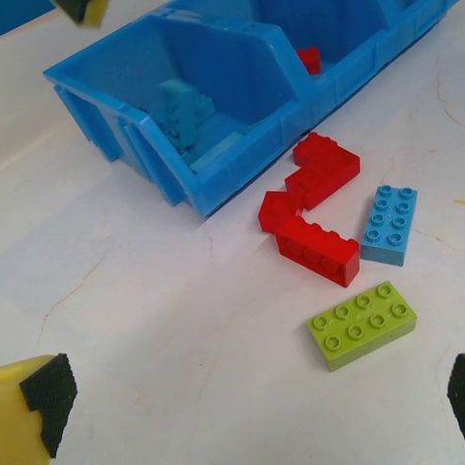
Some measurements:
How long do you think the lime green plastic brick is?
[1] 6 centimeters
[2] 11 centimeters
Answer: [1]
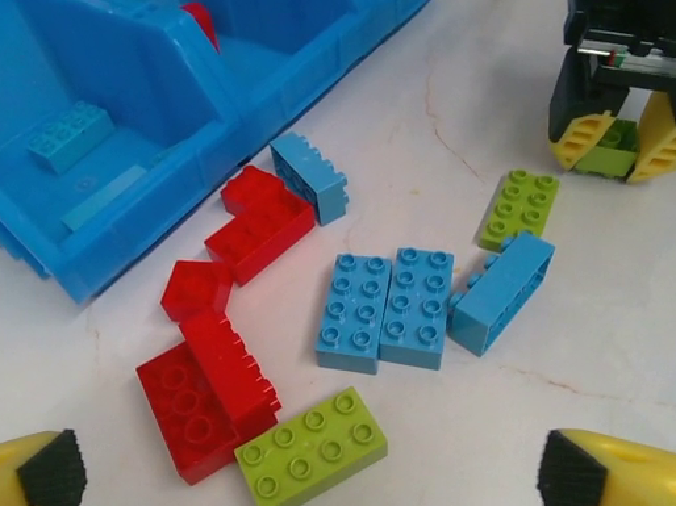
How long do you think the green eight-stud brick at column 312, row 450 is?
[1] 11 centimeters
[2] 6 centimeters
Answer: [2]
